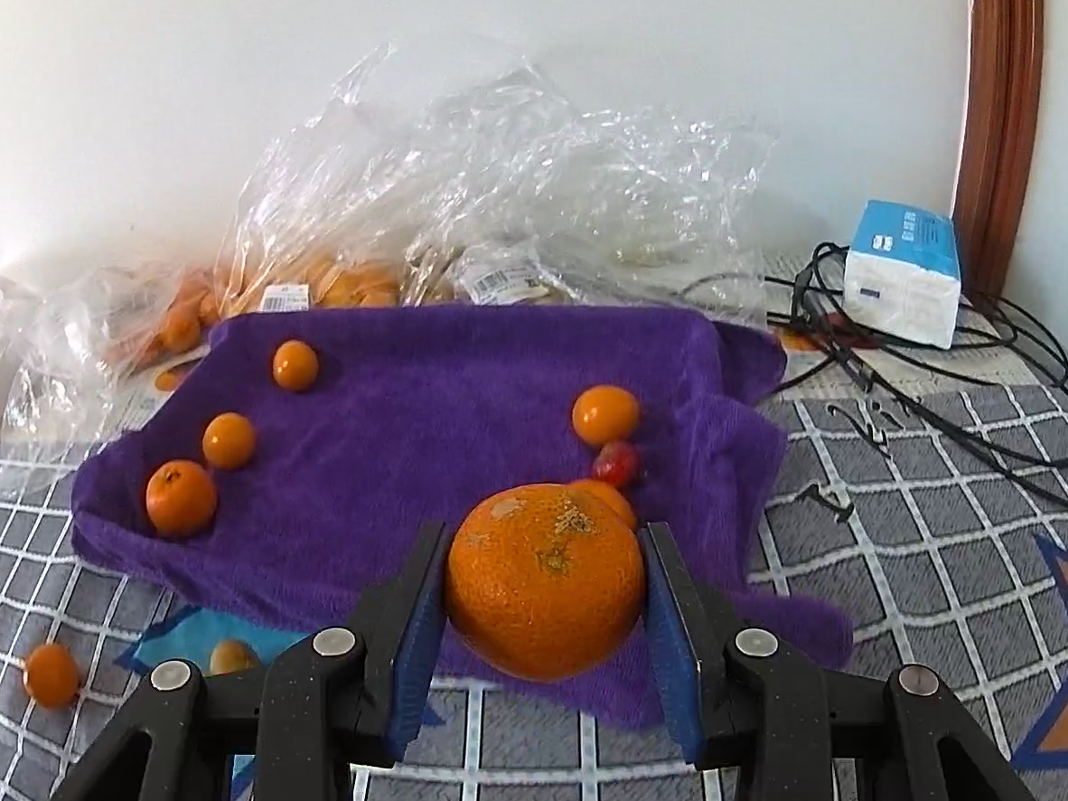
Q1. Imagine walking toward the camera from a point far beyond both objects along its line of sight. Which would you reach second, the tiny red fruit at x=616, y=466 or the largest orange at x=546, y=572?
A1. the largest orange

Q2. If the gripper traveled in a straight line from the camera to each object, which trip would be longer, the tiny red fruit at x=616, y=466 or the largest orange at x=546, y=572?
A2. the tiny red fruit

